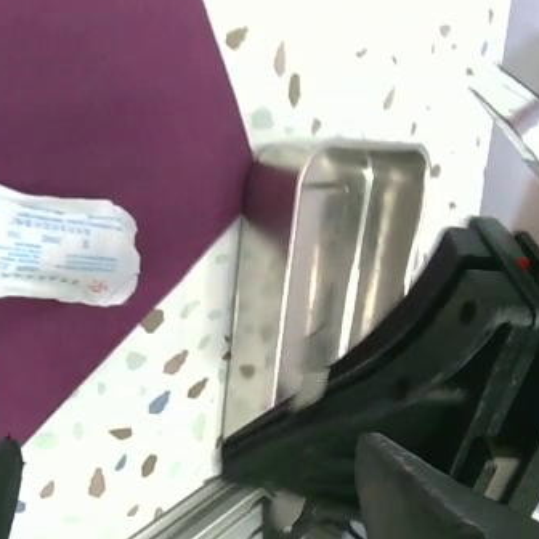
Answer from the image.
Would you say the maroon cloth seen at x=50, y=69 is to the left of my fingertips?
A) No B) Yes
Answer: B) Yes
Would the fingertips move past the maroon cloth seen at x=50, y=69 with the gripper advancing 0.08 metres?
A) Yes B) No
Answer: B) No
